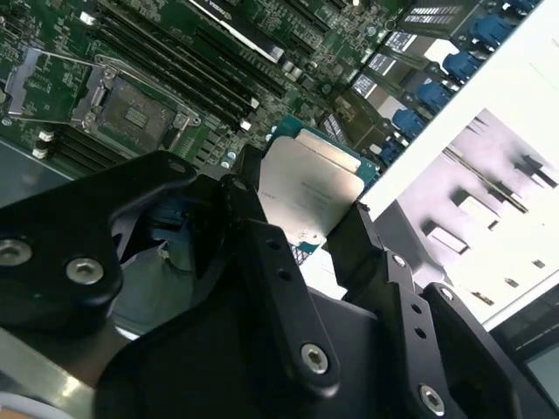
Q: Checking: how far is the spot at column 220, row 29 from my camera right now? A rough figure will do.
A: It's about 0.29 m away.
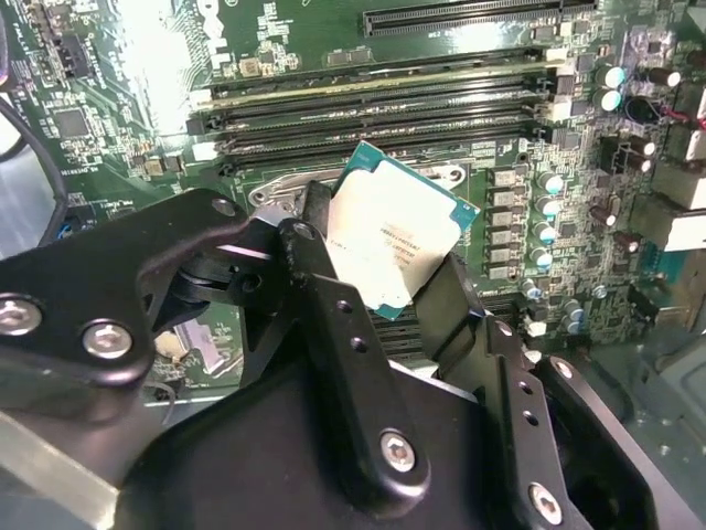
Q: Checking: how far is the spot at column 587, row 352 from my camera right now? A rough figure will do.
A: It's about 0.26 m away.
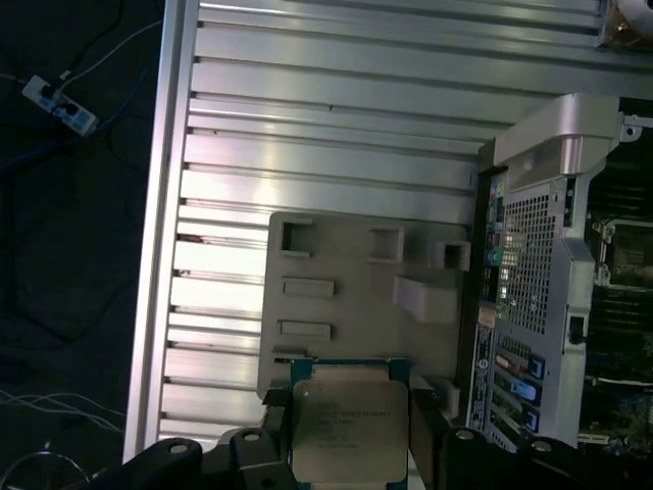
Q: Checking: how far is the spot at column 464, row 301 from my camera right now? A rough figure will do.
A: It's about 0.44 m away.
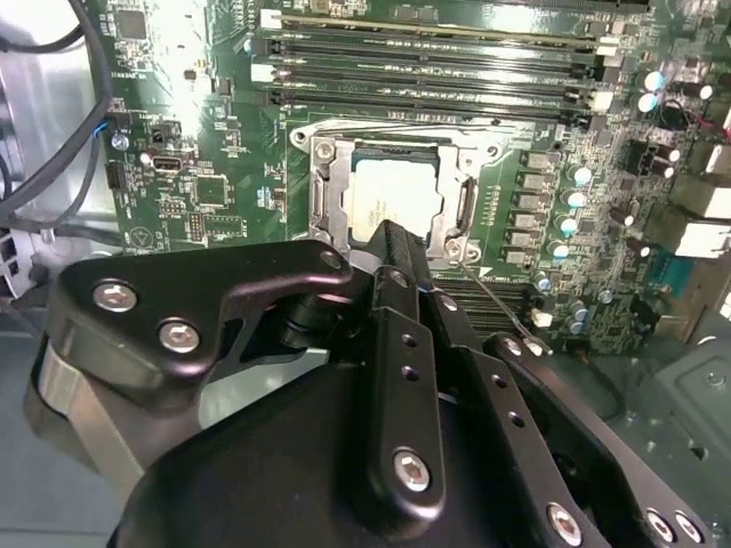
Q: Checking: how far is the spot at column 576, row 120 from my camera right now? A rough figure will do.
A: It's about 0.21 m away.
